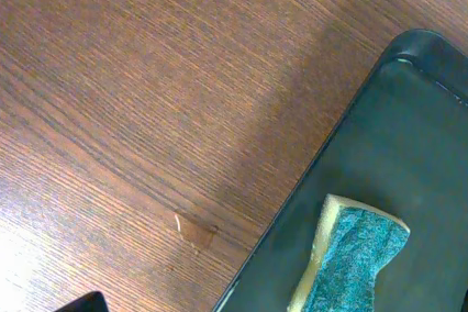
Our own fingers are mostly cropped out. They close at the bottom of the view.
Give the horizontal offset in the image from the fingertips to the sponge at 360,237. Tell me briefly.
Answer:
Roughly 45 millimeters right.
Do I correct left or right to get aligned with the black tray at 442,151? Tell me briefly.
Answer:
The black tray at 442,151? right.
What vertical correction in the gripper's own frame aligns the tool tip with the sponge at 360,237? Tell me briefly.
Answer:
Shift 54 millimeters down.
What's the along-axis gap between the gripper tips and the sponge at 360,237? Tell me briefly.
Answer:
Approximately 111 millimeters.
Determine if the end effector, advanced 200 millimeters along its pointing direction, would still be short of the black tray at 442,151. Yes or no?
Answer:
no
